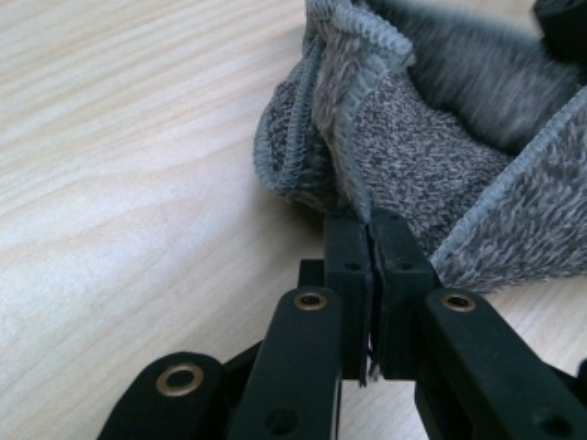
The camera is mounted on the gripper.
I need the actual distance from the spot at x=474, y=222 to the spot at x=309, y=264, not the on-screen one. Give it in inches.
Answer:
around 1.6 inches
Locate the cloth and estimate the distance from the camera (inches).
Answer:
x=415, y=165, 4.8 inches
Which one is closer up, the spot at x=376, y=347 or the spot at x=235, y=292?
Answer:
the spot at x=376, y=347
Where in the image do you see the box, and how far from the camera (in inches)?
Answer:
I can't see the box here.
